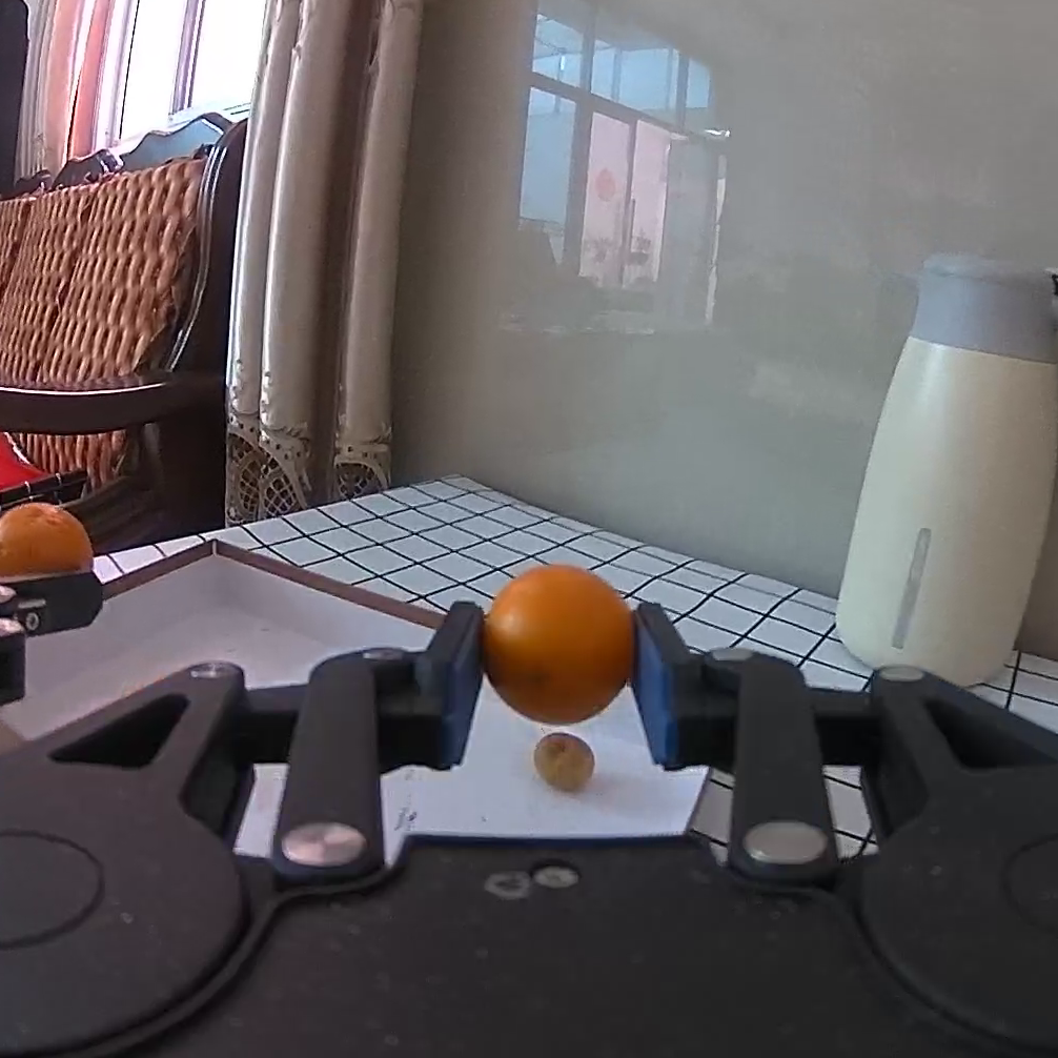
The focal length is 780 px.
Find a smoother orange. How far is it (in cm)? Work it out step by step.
Position in the image: (558, 644)
Edge pixels: (558, 565), (558, 726)
Apparent size = 726 - 565 = 161 px
True size ≈ 2.9 cm
Depth = focal length * true size / apparent size = 780 * 2.9 / 161 = 14.0 cm
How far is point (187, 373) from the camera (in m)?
0.854
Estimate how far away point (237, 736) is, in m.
0.081
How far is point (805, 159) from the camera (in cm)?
58.0
